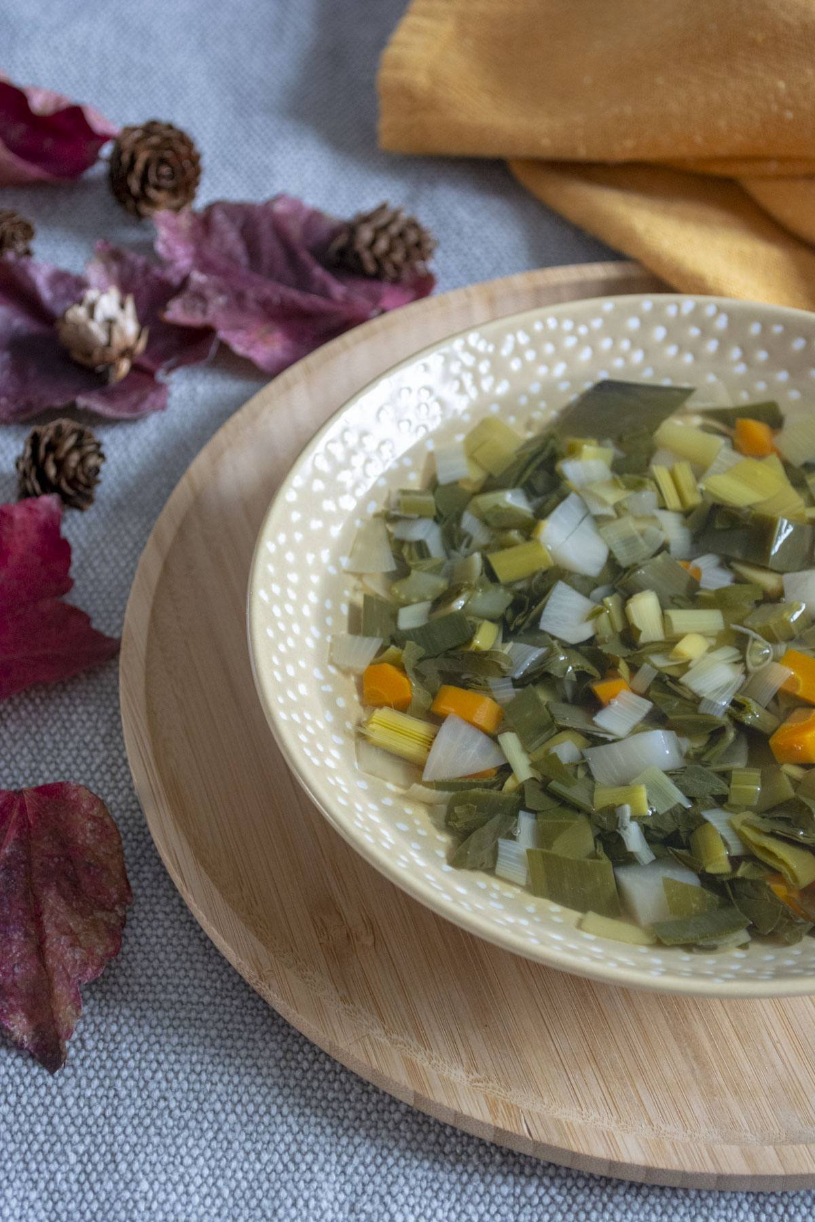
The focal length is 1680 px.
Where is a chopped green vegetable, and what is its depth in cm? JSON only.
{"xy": [573, 881], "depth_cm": 36.3}
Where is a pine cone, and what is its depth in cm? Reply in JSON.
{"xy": [384, 244], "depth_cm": 49.8}
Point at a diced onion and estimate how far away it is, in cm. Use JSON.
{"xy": [634, 757], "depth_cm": 37.9}
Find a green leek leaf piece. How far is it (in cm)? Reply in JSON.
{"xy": [620, 409], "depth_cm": 43.8}
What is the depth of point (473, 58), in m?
0.536
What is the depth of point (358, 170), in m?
0.550
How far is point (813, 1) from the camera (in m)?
0.475
